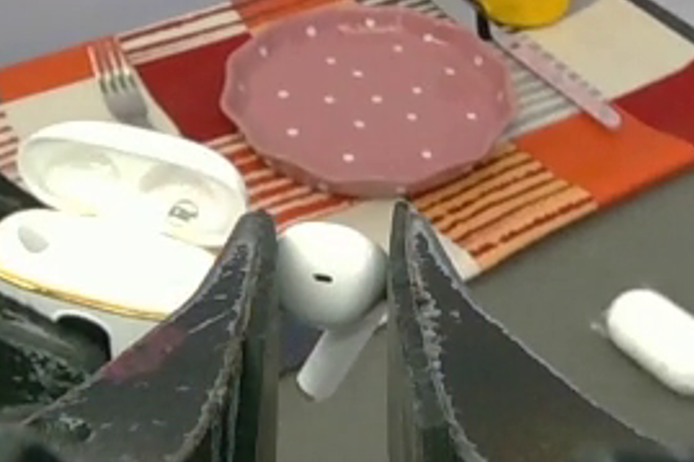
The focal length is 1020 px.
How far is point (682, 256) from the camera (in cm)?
59.7
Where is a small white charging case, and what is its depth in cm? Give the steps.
Pixel: (143, 202)
Opposite edges: (54, 319), (159, 132)
Span in pixels = √((159 − 54)² + (319 − 132)²) = 214 px
Real span ≈ 4.4 cm
Depth = focal length × real span / span in pixels = 1020 × 4.4 / 214 = 21.0 cm
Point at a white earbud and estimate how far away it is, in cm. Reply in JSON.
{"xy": [331, 267], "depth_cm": 12.1}
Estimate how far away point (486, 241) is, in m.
0.59
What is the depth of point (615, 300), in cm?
56.9
